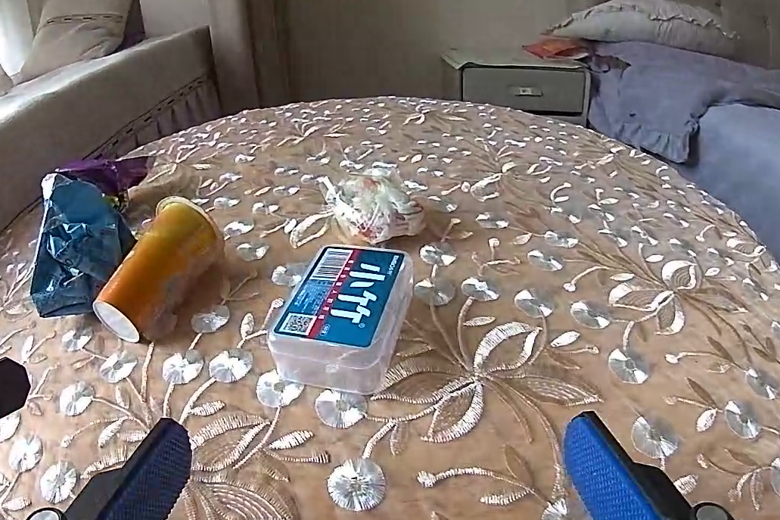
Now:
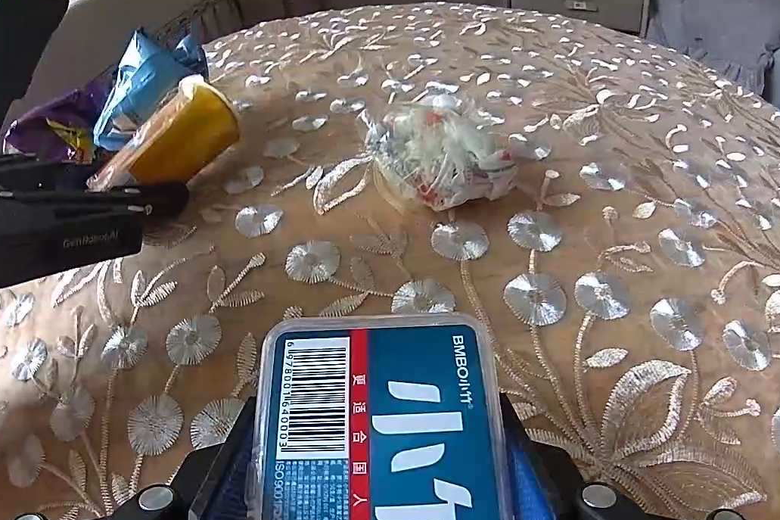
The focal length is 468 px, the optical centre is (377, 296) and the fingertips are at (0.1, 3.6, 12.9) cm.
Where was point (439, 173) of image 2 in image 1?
[373, 217]
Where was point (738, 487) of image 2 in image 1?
[580, 393]
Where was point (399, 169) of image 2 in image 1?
[348, 216]
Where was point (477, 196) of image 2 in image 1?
[400, 233]
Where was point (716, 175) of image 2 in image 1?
[587, 214]
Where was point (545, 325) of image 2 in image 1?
[440, 305]
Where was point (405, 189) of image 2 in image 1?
[351, 229]
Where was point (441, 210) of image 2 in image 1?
[375, 242]
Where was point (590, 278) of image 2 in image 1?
[472, 279]
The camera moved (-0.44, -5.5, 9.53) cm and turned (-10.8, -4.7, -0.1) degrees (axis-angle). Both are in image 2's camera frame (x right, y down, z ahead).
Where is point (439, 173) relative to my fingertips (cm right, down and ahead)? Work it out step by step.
Same point in image 1: (373, 217)
Lens distortion: small
Without the rotation = (373, 217) rotated by (10.8, 4.7, 0.1) degrees = (413, 122)
Parallax in y = 122 - 173 = -51 px
Pixels from centre = 122 - 296 = -174 px
Depth = (focal length × move down - pixels from centre × move ahead) / parallax = (468 × (-5.5) - (-174) × 9.53) / (-51) = (-2574 - (-1658.22)) / (-51) = -915.78 / (-51) = 18.0 cm
Right of the camera ≈ 2.5 cm
Down from the camera ≈ -4.9 cm
From the fingertips = (right, down, depth) - fingertips = (2.5, -4.9, 18.0) - (0.1, 3.6, 12.9) = (2.4, -8.5, 5.1) cm
Between the fingers? no
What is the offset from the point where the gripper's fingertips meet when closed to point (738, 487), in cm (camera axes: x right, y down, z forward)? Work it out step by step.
Same point in image 1: (580, 393)
Lens distortion: too large to triangulate
Depth ≈ 11.0 cm
Right of the camera ≈ 11.9 cm
Down from the camera ≈ 6.3 cm
From the fingertips = (right, down, depth) - fingertips = (11.9, 6.3, 11.0) - (0.1, 3.6, 12.9) = (11.8, 2.7, -1.9) cm
Between the fingers? no
